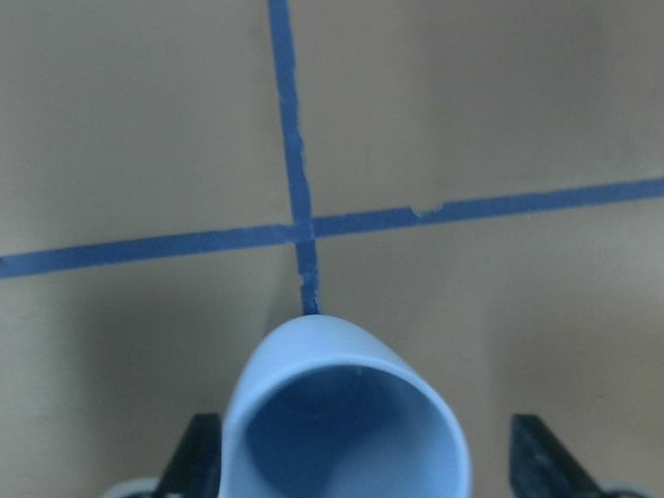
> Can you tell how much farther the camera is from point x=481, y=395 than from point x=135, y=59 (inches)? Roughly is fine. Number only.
2
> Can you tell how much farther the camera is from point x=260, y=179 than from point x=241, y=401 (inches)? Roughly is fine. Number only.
3
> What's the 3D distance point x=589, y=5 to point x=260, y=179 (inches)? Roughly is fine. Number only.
7
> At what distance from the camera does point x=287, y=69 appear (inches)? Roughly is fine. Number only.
10
